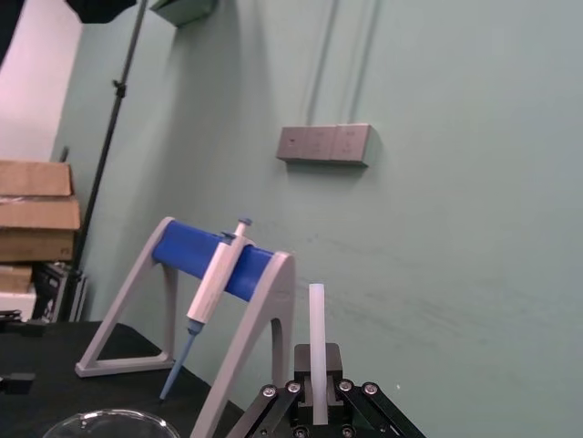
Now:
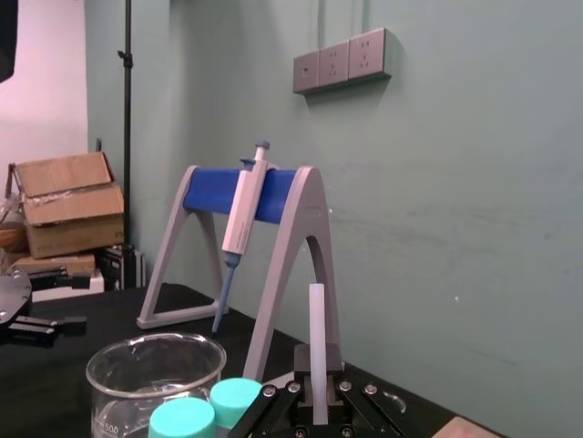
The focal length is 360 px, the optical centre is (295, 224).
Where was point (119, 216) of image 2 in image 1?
[70, 233]
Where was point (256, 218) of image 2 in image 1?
[226, 290]
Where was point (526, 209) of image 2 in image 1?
[469, 313]
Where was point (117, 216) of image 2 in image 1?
[67, 232]
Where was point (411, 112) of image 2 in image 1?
[380, 202]
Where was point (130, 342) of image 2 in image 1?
[84, 416]
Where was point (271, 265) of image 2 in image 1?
[234, 342]
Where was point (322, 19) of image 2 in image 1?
[314, 99]
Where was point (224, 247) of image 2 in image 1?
[189, 314]
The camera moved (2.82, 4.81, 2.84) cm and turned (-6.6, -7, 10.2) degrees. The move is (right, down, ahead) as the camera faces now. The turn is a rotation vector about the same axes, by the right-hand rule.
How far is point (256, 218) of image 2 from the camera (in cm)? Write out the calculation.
In image 1: (226, 290)
Lens distortion: small
Without the rotation = (226, 290) rotated by (6.6, 7, -10.2) degrees = (280, 254)
Parallax in y = 254 - 218 = 36 px
Pixels from centre = 254 - 224 = 30 px
Depth = (focal length * move down - pixels from centre * move ahead) / parallax = (360 * 4.81 - 30 * 2.84) / 36 = (1731.6 - 85.2) / 36 = 1646.4 / 36 = 45.7 cm
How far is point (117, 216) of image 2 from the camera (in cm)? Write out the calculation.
In image 1: (67, 232)
Lens distortion: small
Without the rotation = (67, 232) rotated by (6.6, 7, -10.2) degrees = (126, 225)
Parallax in x = 126 - 117 = 9 px, too small to triangulate
Depth ≈ 181.2 cm
